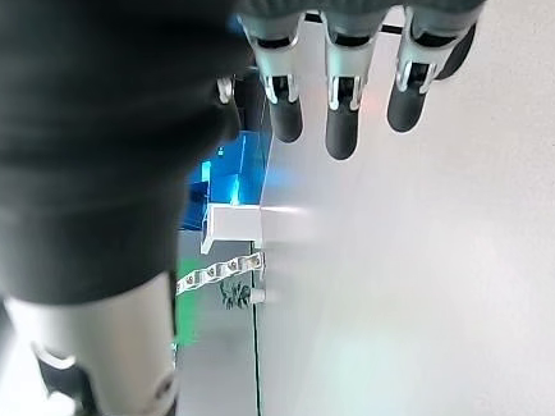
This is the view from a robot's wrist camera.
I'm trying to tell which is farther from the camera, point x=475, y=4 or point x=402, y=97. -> point x=402, y=97
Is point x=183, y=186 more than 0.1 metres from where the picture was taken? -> no
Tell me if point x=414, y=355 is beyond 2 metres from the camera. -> no
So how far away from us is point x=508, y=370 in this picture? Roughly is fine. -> ~0.83 metres
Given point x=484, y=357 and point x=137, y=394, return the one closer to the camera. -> point x=137, y=394
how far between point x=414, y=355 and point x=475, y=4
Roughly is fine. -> ~1.30 metres
